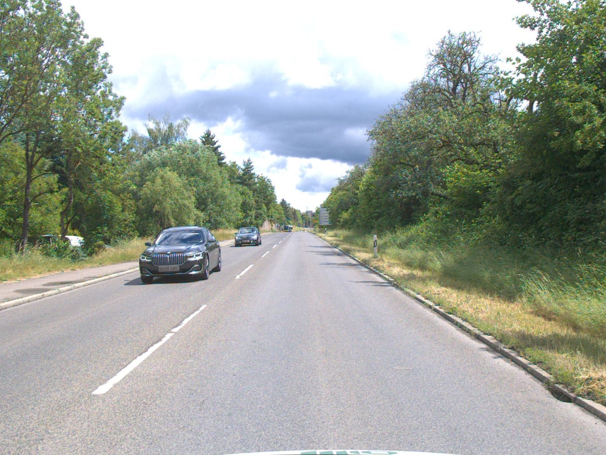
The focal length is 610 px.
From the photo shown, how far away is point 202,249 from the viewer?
59.2 ft

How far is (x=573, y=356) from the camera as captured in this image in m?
6.62

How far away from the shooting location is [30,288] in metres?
16.4

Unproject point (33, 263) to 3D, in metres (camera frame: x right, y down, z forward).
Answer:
(-9.28, 1.19, 21.34)

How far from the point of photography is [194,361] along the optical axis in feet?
22.7

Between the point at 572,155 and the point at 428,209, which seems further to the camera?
the point at 428,209

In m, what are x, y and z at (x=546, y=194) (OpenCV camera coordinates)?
(7.02, -0.91, 17.47)

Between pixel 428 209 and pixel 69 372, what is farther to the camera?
pixel 428 209

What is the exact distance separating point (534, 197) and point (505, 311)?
29.7 feet

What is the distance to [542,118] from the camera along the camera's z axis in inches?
614

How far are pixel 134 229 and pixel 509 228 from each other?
131 feet

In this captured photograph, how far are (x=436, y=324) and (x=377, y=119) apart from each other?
27676 millimetres

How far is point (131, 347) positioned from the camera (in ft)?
25.6

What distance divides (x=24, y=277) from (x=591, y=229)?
15918 mm

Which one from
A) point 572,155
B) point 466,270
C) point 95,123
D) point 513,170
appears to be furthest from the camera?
point 95,123

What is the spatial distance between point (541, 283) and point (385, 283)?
18.7ft

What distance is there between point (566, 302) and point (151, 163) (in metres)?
65.4

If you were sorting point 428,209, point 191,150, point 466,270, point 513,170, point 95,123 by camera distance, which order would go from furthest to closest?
point 191,150, point 428,209, point 95,123, point 513,170, point 466,270

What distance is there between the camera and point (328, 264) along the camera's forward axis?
81.0ft

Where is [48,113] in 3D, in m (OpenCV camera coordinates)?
(-11.20, -4.79, 27.17)

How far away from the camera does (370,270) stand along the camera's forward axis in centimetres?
2091

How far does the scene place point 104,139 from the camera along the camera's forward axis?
97.9ft

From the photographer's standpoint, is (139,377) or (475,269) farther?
(475,269)
